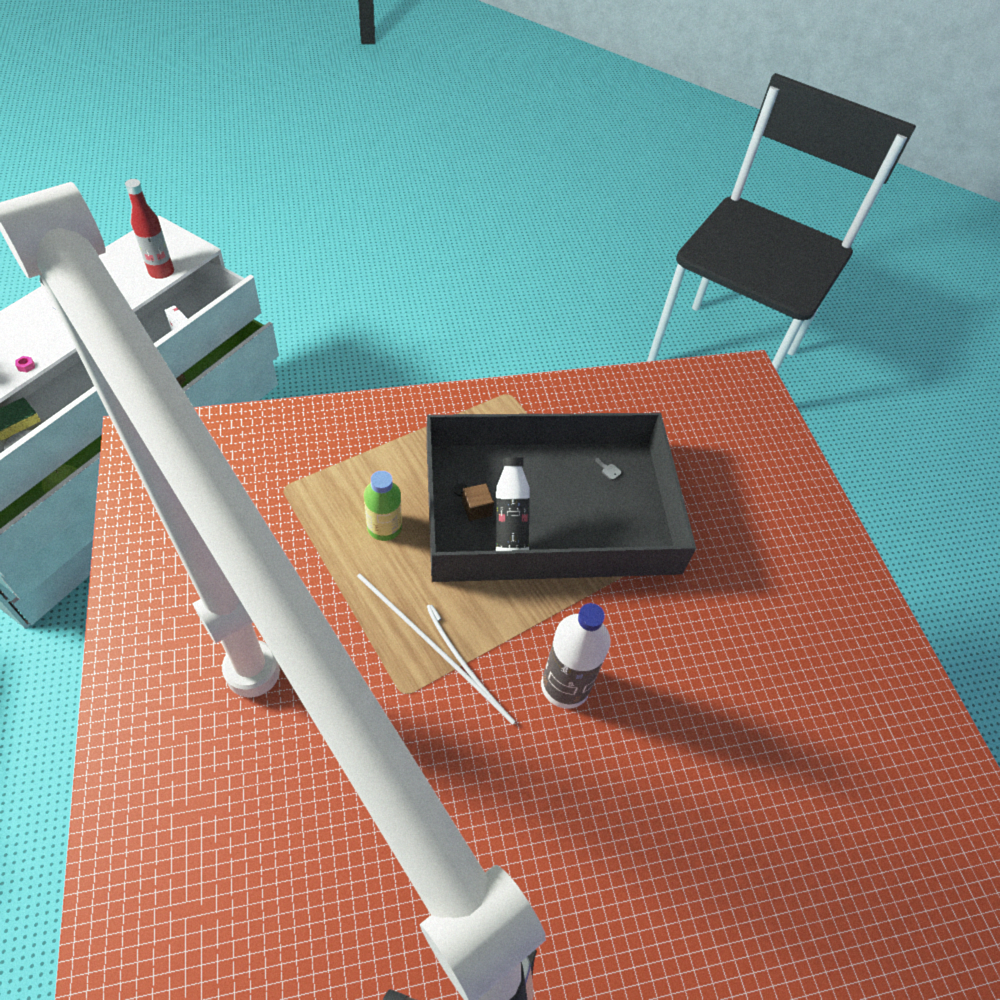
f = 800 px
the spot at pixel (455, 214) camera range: 3.19 meters
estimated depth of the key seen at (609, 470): 1.31 meters
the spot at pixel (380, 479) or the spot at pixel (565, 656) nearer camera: The spot at pixel (565, 656)
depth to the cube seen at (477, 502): 1.21 meters
